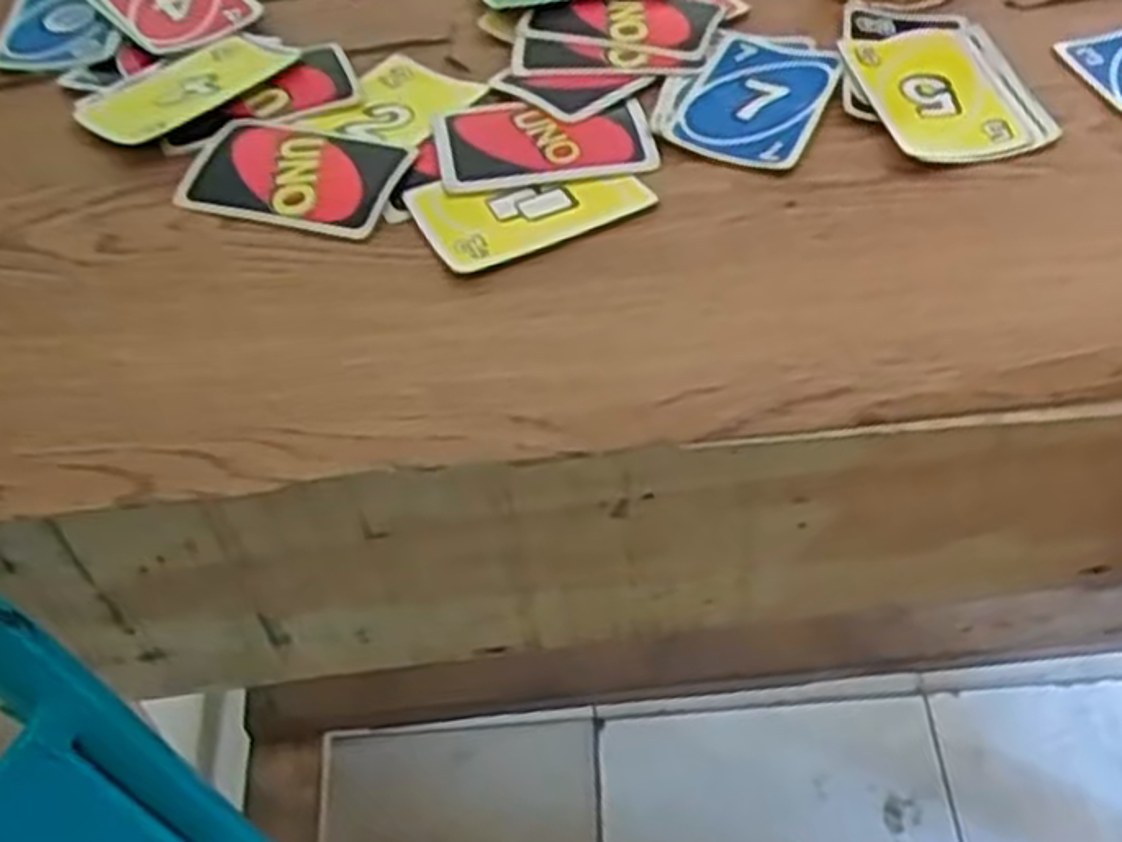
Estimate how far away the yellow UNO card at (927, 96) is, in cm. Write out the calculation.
Edges: (838, 42), (1038, 146)
Real size: about 9.4 cm
Size in the image = sqrt((1038 - 838)^2 + (146 - 42)^2) = 225 px
Focal length: about 1220 px
Depth = focal length * real size / size in the image = 1220 * 9.4 / 225 = 51.0 cm
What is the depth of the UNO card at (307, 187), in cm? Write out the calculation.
Edges: (193, 161), (389, 198)
Real size: about 7.9 cm
Size in the image = sqrt((389 - 193)^2 + (198 - 161)^2) = 199 px
Depth = focal length * real size / size in the image = 1220 * 7.9 / 199 = 48.4 cm
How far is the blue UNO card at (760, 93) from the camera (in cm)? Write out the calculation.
Edges: (780, 37), (721, 163)
Real size: about 5.8 cm
Size in the image = sqrt((780 - 721)^2 + (163 - 37)^2) = 139 px
Depth = focal length * real size / size in the image = 1220 * 5.8 / 139 = 50.9 cm
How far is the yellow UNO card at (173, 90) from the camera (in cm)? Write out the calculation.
Edges: (92, 133), (288, 46)
Real size: about 9.2 cm
Size in the image = sqrt((288 - 92)^2 + (133 - 46)^2) = 214 px
Depth = focal length * real size / size in the image = 1220 * 9.2 / 214 = 52.4 cm
